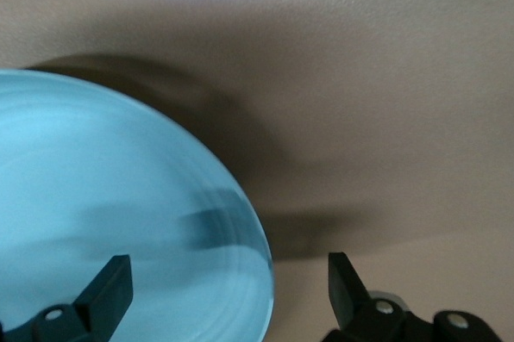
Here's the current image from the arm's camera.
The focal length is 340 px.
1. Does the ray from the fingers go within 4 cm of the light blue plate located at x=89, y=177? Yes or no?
No.
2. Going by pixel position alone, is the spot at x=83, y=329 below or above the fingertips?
Below.
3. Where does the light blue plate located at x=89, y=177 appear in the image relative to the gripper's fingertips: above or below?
Above.
